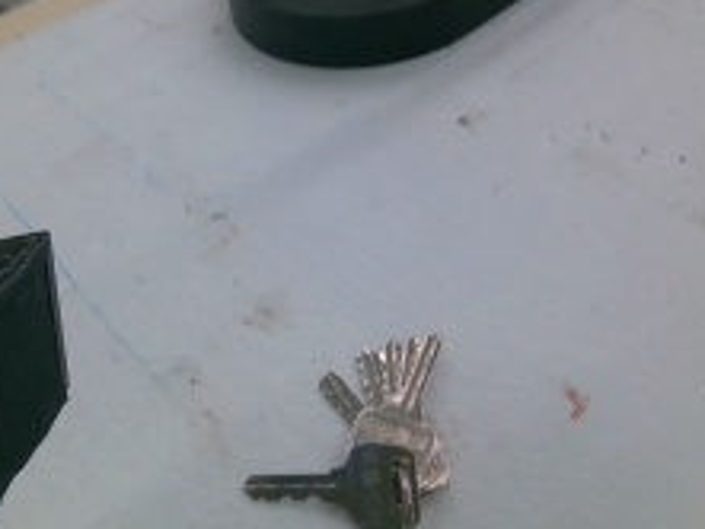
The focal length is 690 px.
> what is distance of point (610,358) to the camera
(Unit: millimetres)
Roughly 227 mm.
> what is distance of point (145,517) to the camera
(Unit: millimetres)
Roughly 205 mm.
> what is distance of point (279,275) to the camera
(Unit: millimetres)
Roughly 258 mm.
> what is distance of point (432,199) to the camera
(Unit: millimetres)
Roughly 276 mm.
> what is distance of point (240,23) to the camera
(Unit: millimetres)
Roughly 352 mm.
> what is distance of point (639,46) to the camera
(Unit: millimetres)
Roughly 329 mm.
